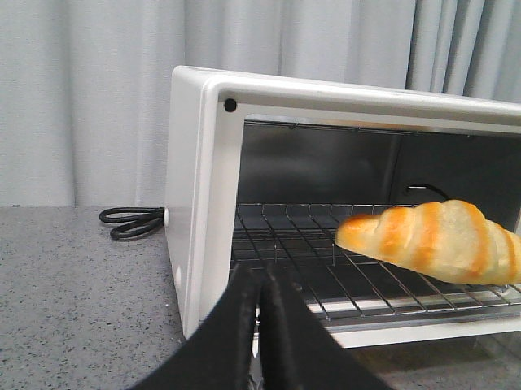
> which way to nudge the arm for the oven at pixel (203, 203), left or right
Left.
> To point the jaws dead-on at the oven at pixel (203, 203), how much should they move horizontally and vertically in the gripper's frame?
Left 34 mm and down 31 mm.
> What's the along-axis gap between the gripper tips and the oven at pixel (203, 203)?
133 mm.
